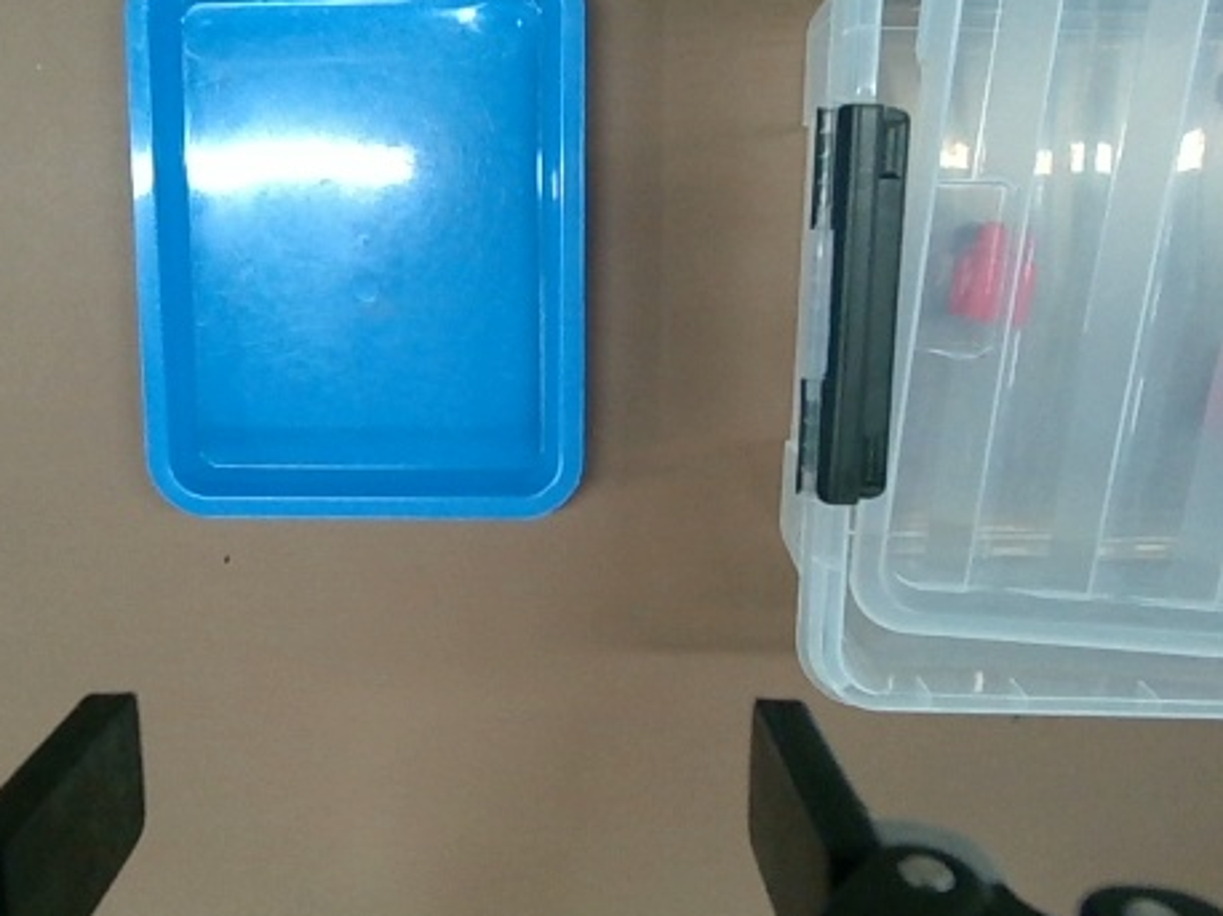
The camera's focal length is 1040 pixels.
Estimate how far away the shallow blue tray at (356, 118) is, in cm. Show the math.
Real size ≈ 26.3 cm
Opposite edges: (137, 231), (583, 231)
Size in the image = 583 − 137 = 446 px
Distance = focal length × real size / size in the image = 1040 × 26.3 / 446 = 61.3 cm
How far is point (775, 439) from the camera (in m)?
0.642
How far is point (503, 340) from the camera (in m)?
0.638
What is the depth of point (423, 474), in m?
0.648
